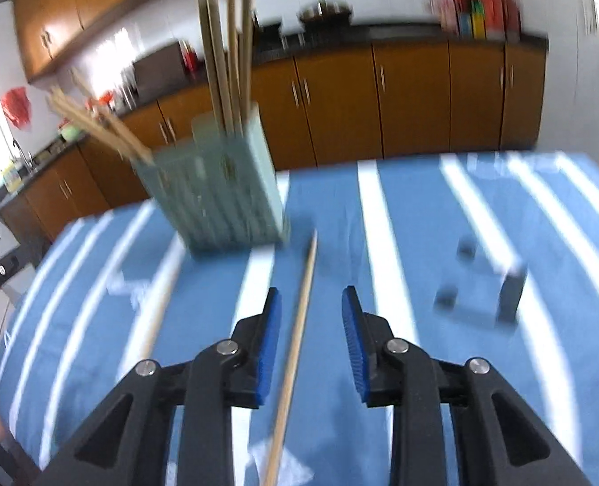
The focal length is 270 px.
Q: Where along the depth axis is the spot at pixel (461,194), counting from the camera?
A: Estimated at 0.314 m.
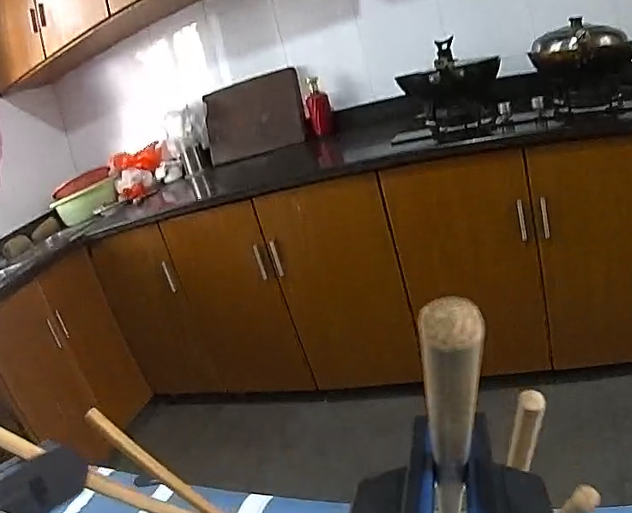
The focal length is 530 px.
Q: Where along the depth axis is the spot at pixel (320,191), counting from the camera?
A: Estimated at 1.442 m.
